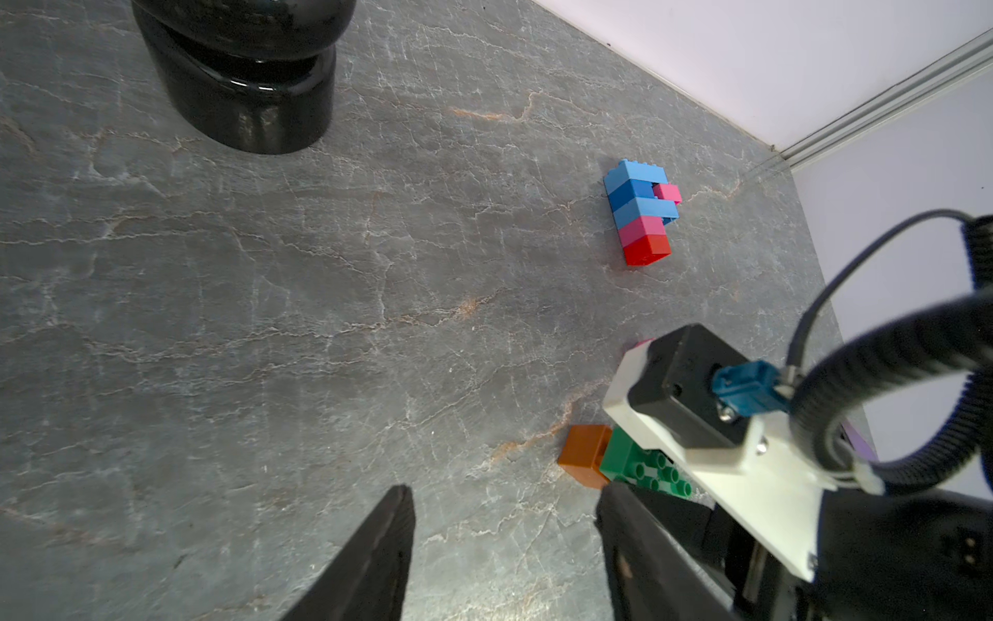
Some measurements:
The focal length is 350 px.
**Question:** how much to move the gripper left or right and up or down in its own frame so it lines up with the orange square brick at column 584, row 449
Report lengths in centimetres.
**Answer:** In the end effector's frame, pointing the fingers straight at the orange square brick at column 584, row 449 calls for a shift of 6.0 centimetres right and 11.0 centimetres down.

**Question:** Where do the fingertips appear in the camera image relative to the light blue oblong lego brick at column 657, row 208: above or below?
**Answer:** In the camera image, the fingertips are below the light blue oblong lego brick at column 657, row 208.

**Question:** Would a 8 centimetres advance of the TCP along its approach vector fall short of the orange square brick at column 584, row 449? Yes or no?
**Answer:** yes

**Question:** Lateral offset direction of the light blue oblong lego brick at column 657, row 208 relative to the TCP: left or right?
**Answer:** Right, as far as I can tell.

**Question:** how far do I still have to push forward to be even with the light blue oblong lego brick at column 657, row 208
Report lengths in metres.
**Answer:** Roughly 0.304 metres.

